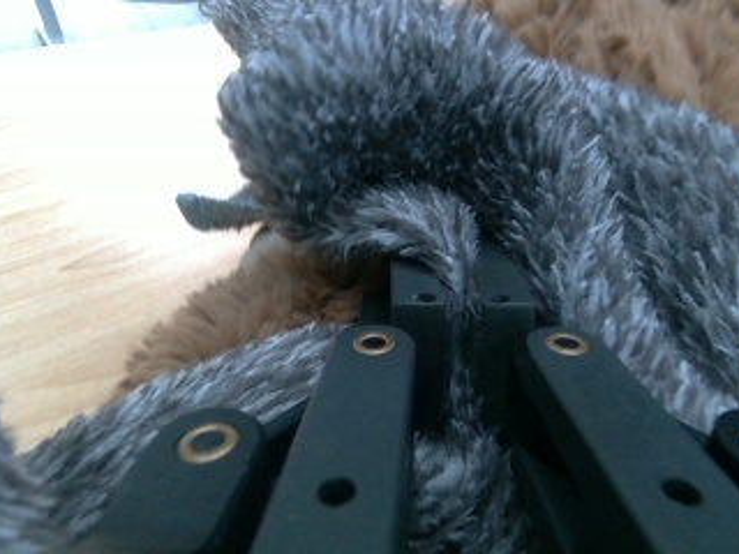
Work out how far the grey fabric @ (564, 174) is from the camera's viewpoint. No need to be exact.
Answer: About 4 inches.
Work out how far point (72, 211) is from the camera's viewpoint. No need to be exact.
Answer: About 10 inches.
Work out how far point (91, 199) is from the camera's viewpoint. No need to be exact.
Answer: About 10 inches.
